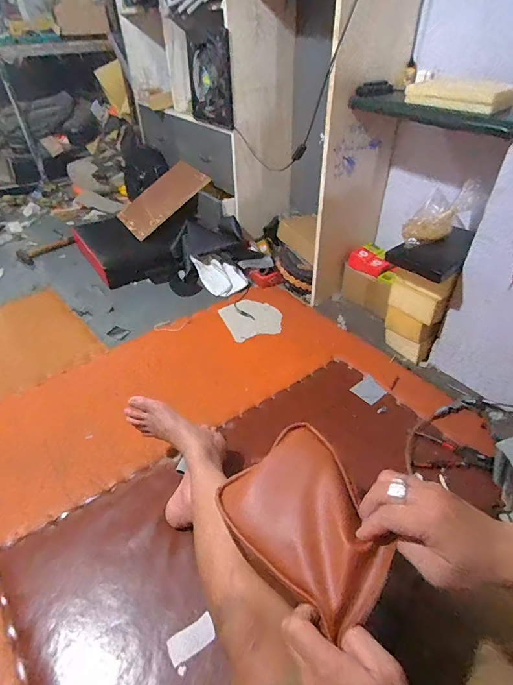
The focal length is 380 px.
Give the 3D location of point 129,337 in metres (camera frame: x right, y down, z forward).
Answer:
(-0.440, -0.017, 1.317)

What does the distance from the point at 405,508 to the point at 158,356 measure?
975 millimetres

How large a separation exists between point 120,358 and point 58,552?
22.33 inches

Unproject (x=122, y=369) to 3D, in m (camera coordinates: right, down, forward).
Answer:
(-0.414, 0.083, 1.168)

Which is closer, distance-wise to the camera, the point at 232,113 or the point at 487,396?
the point at 487,396

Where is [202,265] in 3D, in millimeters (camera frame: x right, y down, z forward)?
(-216, -307, 1515)

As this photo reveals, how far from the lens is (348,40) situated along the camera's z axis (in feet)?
3.374

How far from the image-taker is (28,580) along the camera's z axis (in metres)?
0.752

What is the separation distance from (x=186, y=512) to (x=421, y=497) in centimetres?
56.0

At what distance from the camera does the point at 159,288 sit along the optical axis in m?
1.488

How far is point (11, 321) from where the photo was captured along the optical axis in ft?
4.498

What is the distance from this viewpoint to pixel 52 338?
52.15 inches

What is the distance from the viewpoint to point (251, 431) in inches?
40.13

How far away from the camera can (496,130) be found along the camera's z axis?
791 millimetres

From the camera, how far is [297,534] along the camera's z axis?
40.8 cm

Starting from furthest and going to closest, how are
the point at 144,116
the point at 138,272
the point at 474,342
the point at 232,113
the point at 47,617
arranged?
the point at 144,116
the point at 138,272
the point at 232,113
the point at 474,342
the point at 47,617

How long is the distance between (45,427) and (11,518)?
0.755ft

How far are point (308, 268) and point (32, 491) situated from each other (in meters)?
1.074

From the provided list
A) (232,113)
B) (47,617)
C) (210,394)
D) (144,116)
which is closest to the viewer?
(47,617)

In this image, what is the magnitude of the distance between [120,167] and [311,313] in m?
1.404

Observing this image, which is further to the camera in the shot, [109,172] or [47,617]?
[109,172]

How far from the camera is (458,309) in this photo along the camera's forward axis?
1.005 meters

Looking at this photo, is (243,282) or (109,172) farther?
(109,172)
